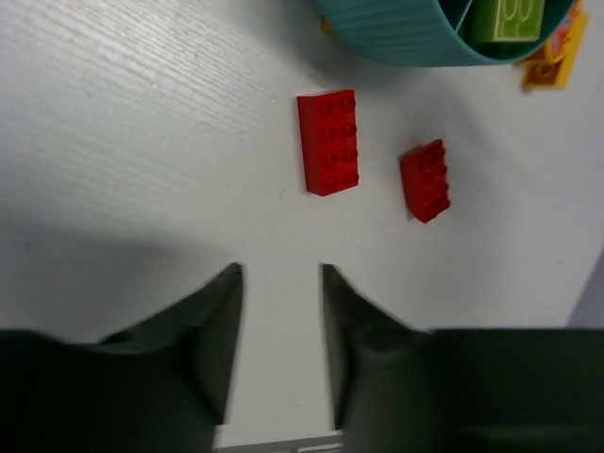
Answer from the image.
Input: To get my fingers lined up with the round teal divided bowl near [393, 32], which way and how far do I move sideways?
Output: 5.2 cm to the right.
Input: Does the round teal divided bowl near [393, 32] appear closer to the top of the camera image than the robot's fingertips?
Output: Yes.
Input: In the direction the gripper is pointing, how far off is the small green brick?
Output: ~10.5 cm.
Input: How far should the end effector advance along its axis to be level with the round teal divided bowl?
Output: ~10.5 cm.
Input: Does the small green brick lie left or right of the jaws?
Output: Right.
